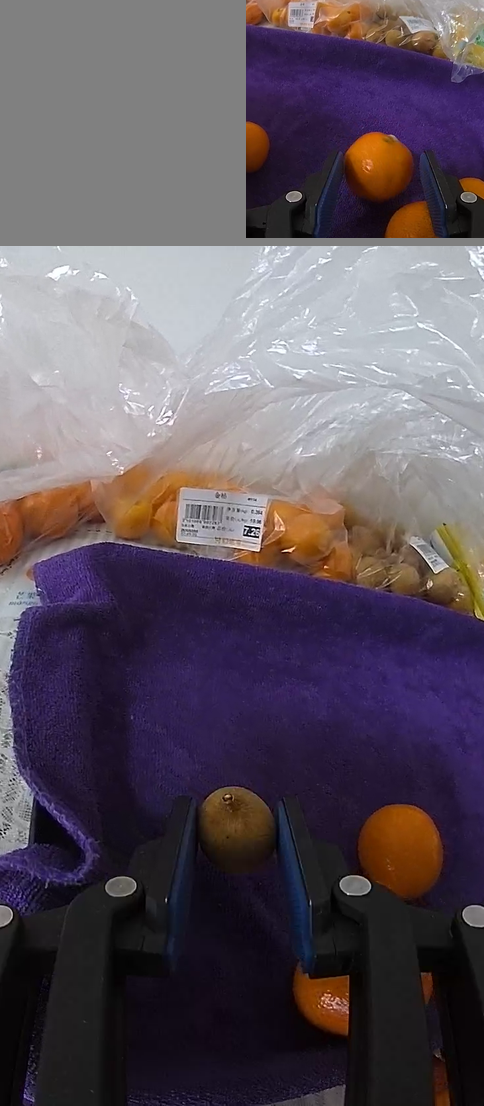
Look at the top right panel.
the mandarin seen at column 378, row 165 depth (from camera) ... 11.3 cm
width (the mandarin seen at column 378, row 165) ... 4.0 cm
